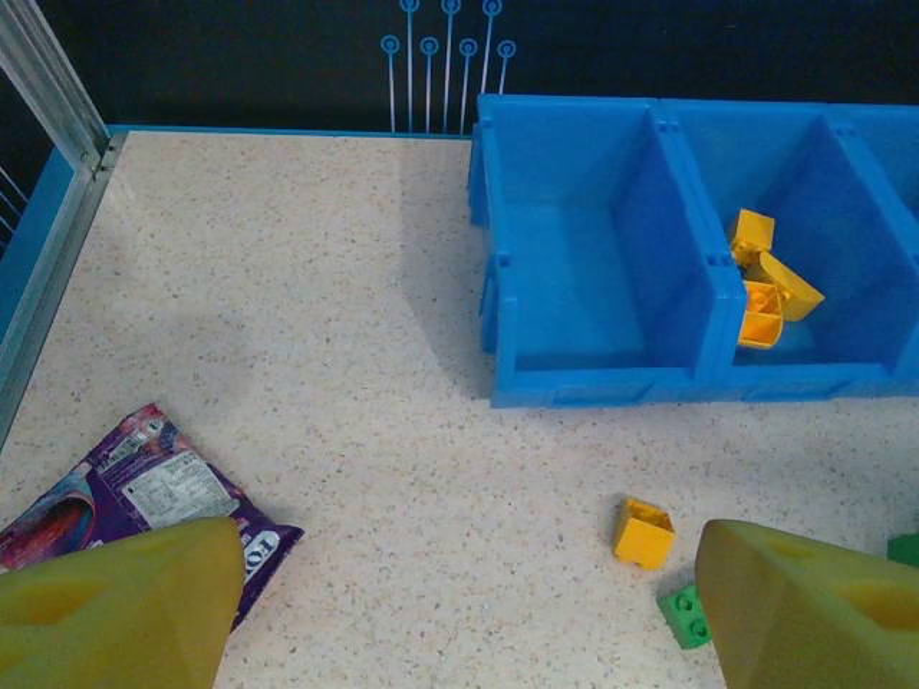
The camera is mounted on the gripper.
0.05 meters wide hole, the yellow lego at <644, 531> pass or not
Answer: yes
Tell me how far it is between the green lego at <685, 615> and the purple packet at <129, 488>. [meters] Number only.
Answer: 0.359
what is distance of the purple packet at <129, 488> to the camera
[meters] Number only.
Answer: 0.350
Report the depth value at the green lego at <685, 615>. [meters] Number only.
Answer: 0.349
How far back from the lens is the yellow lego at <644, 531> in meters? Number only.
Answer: 0.365
